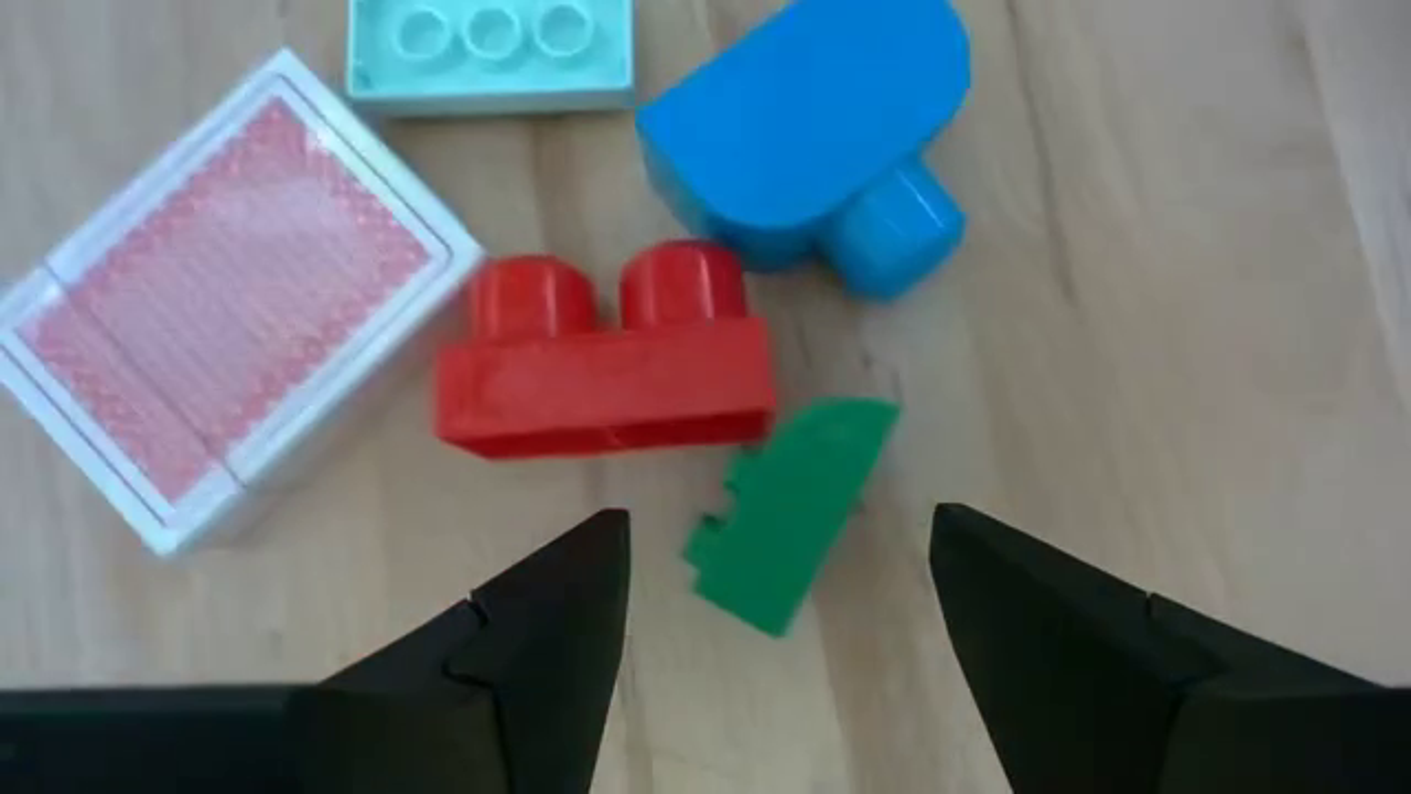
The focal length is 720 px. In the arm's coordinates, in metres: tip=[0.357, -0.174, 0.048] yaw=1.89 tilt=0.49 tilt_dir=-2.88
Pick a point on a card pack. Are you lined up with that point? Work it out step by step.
Card pack: at (223, 290)
Going straight down, the gripper lands at: (765, 525)
Gap right in the image ≈ -0.110 m
Gap up in the image ≈ 0.049 m
Image right, in the arm's axes = (cos(yaw), sin(yaw)) = (cos(1.89), sin(1.89)) = (-0.314, 0.949)
Image up, in the arm's axes = (-sin(yaw), cos(yaw)) = (-0.949, -0.314)
Move = gap right · image right + gap up · image up = -0.110 · (-0.314, 0.949) + 0.049 · (-0.949, -0.314) = (-0.012, -0.120) m
Goal = tip + move = (0.357, -0.174) + (-0.012, -0.120) = (0.345, -0.294) m
Distance to move = √((-0.012)² + (-0.120)²) = 0.121 m
Lined up (within 0.02 m)? 0.121 ≥ 0.02, so no
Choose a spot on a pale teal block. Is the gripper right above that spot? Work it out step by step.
Pale teal block: at (490, 51)
Going straight down, the gripper lands at: (765, 525)
Gap right in the image ≈ -0.058 m
Gap up in the image ≈ 0.105 m
Image right, in the arm's axes = (cos(yaw), sin(yaw)) = (cos(1.89), sin(1.89)) = (-0.314, 0.949)
Image up, in the arm's axes = (-sin(yaw), cos(yaw)) = (-0.949, -0.314)
Move = gap right · image right + gap up · image up = -0.058 · (-0.314, 0.949) + 0.105 · (-0.949, -0.314) = (-0.081, -0.088) m
Goal = tip + move = (0.357, -0.174) + (-0.081, -0.088) = (0.276, -0.262) m
Distance to move = √((-0.081)² + (-0.088)²) = 0.120 m
Lined up (within 0.02 m)? 0.120 ≥ 0.02, so no
